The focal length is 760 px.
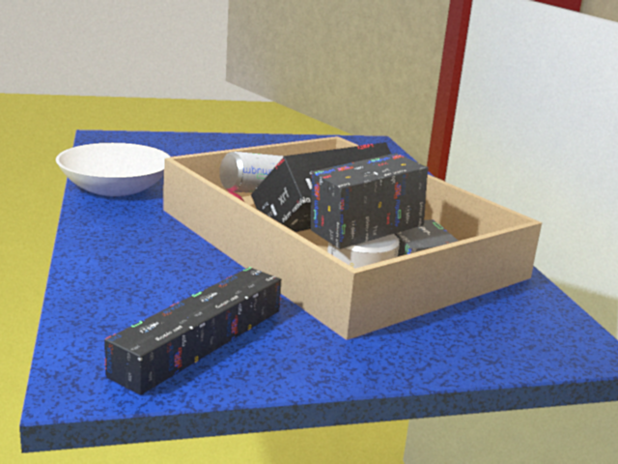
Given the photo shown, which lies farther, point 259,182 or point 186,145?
point 186,145

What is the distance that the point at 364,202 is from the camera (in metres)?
0.868

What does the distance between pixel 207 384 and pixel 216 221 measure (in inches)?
11.91

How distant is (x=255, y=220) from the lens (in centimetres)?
86.9

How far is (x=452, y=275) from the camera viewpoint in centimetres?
83.8

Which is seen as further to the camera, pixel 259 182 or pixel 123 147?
pixel 123 147

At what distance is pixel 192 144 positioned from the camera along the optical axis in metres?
1.359

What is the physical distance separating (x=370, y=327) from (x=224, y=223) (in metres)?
0.245

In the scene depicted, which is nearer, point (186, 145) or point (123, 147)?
point (123, 147)

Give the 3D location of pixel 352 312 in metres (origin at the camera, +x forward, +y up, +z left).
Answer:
(0.759, -0.081, -0.044)

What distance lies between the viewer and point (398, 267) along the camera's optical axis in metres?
0.777

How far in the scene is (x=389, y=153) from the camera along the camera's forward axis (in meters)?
1.009

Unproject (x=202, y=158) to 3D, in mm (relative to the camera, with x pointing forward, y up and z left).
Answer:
(1056, 102, 147)

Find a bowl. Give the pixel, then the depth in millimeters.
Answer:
[113, 165], 1169 millimeters

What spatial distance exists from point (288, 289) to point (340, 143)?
1.340 ft

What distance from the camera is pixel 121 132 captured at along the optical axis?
139.0 cm

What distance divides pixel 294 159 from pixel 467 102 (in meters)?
0.681

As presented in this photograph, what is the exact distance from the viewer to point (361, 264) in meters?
0.886

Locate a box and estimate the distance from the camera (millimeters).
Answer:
(368, 199), 869 millimeters
